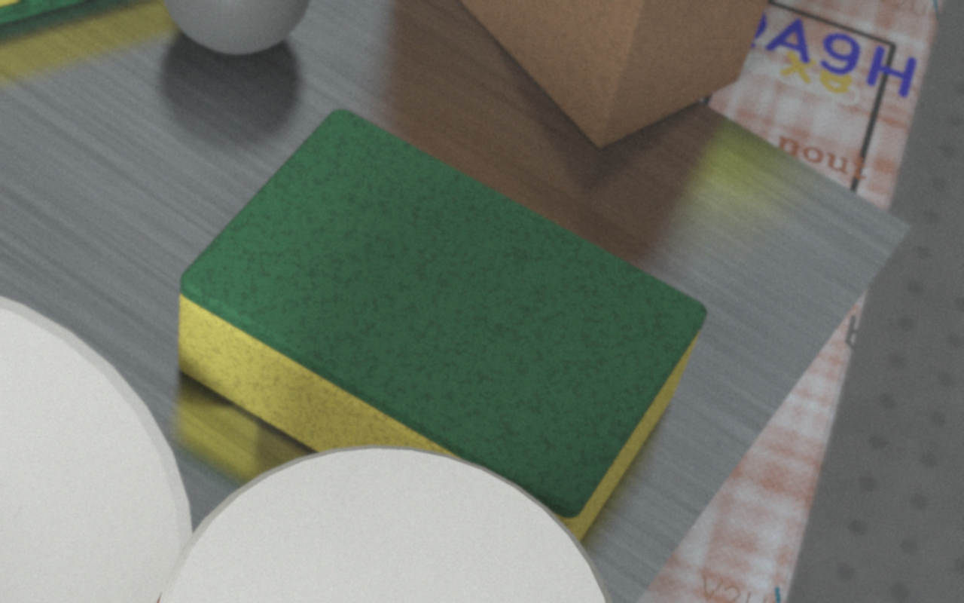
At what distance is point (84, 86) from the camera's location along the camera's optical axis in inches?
20.25

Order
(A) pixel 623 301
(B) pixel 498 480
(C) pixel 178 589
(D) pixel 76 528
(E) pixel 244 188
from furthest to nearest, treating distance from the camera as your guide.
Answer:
(E) pixel 244 188 > (A) pixel 623 301 > (D) pixel 76 528 > (B) pixel 498 480 > (C) pixel 178 589

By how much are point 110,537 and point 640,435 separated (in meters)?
0.13

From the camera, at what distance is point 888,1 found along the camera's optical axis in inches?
23.05

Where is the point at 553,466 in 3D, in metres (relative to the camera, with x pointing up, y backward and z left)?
(-0.037, -0.418, -0.016)

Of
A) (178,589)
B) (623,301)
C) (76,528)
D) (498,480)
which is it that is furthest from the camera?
(623,301)

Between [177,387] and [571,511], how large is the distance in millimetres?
109

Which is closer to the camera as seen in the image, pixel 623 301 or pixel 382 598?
pixel 382 598

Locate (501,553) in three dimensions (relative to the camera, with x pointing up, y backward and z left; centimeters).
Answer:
(-4.3, -31.7, -0.3)

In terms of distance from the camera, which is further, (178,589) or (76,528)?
(76,528)

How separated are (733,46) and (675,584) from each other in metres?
0.17

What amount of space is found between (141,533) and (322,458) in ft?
0.34

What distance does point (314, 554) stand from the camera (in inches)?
12.26

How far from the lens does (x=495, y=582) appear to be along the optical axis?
0.31 meters

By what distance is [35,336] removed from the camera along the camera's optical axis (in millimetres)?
427

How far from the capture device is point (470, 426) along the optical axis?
1.382 feet

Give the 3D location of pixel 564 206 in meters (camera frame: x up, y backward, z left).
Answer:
(0.026, -0.514, -0.023)

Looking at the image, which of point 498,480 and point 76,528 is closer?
point 498,480

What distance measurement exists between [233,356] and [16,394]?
5.1cm

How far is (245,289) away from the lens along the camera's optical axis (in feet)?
1.43

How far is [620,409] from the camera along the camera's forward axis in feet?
1.41

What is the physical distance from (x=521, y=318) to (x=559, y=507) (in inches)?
2.00

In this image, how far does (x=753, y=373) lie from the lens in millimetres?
489
